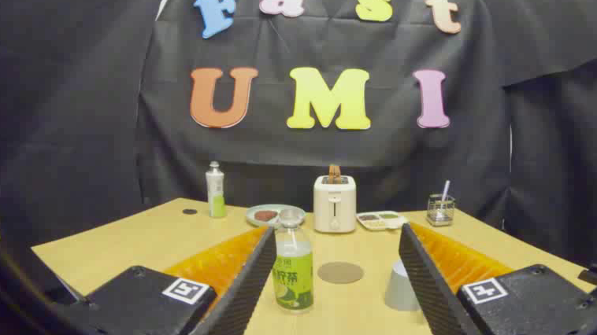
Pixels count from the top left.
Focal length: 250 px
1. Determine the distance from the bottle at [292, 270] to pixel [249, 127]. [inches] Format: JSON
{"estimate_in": 32.4}
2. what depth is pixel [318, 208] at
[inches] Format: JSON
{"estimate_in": 28.9}
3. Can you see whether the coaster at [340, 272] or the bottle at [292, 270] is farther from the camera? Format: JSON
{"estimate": "coaster"}
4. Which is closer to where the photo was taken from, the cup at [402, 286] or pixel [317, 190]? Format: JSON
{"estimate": "cup at [402, 286]"}
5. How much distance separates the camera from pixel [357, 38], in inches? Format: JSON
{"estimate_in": 38.5}
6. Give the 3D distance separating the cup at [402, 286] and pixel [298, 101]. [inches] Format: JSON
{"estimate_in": 34.9}
